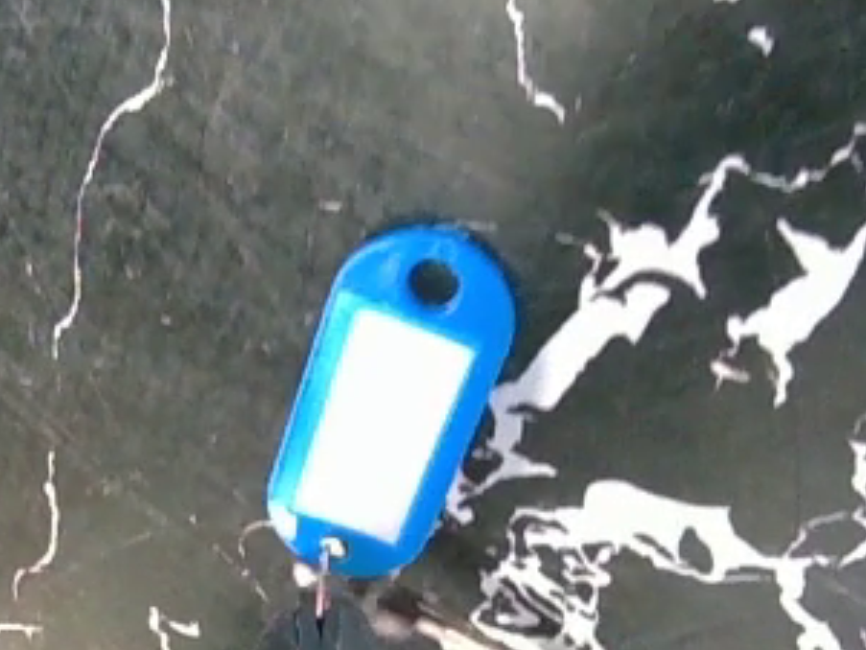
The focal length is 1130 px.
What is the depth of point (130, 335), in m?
0.16
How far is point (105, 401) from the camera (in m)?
0.18
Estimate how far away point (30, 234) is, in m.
0.16
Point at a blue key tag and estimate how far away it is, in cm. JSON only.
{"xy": [418, 326], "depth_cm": 13.1}
